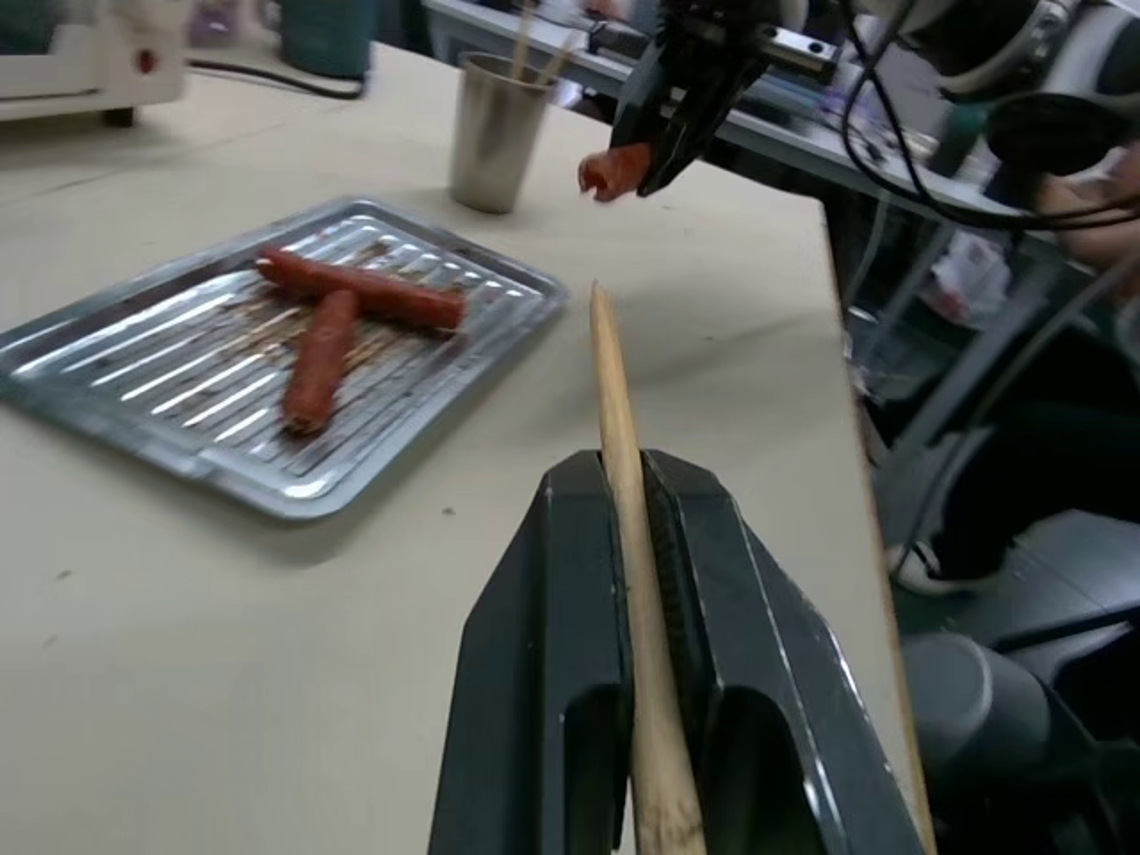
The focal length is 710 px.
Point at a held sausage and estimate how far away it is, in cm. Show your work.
Pixel: (615, 171)
Opposite edges: (610, 148), (622, 195)
Span in the image = √((622 − 610)² + (195 − 148)²) = 49 px
Real span ≈ 2.1 cm
Distance from the camera = focal length × real span / span in the image = 710 × 2.1 / 49 = 30.4 cm
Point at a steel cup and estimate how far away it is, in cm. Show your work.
Pixel: (494, 129)
Opposite edges: (454, 130), (535, 137)
Span in the image = √((535 − 454)² + (137 − 130)²) = 81 px
Real span ≈ 5.4 cm
Distance from the camera = focal length × real span / span in the image = 710 × 5.4 / 81 = 47.3 cm
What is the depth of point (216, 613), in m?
0.18
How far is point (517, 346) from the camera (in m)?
0.32
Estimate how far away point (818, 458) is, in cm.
33.1
